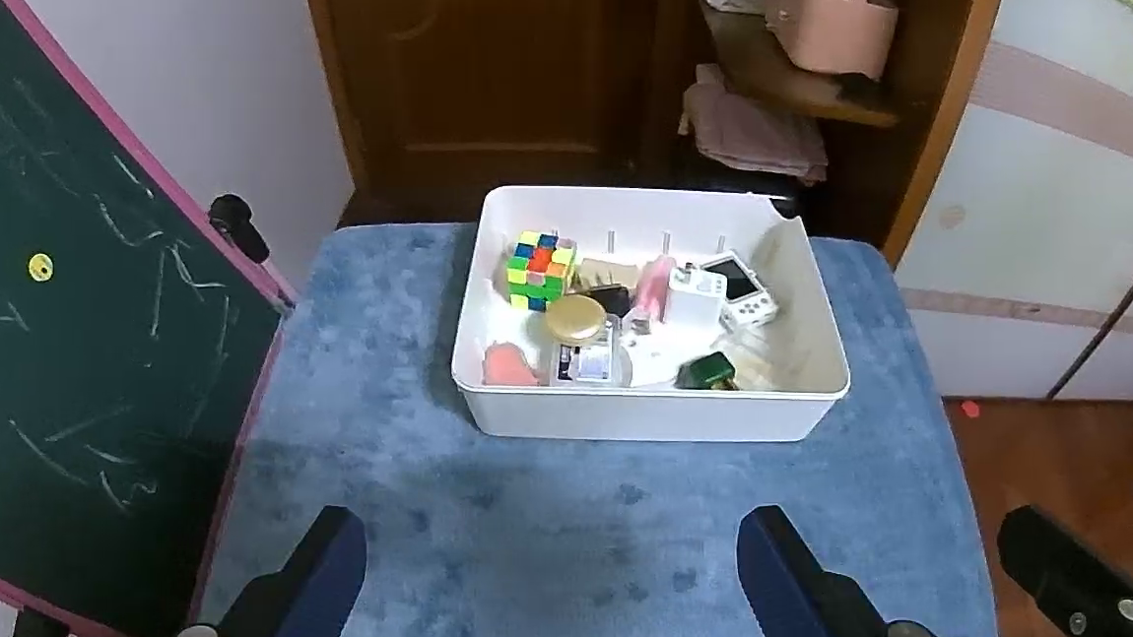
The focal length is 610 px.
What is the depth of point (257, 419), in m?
0.51
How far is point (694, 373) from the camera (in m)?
0.48
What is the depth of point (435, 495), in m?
0.46
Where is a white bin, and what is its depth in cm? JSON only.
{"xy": [629, 224], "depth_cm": 58.0}
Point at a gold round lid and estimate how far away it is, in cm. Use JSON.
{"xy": [573, 318], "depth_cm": 50.1}
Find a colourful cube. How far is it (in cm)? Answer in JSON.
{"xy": [541, 265], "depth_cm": 53.2}
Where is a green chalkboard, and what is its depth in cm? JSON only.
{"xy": [81, 425], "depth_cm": 44.8}
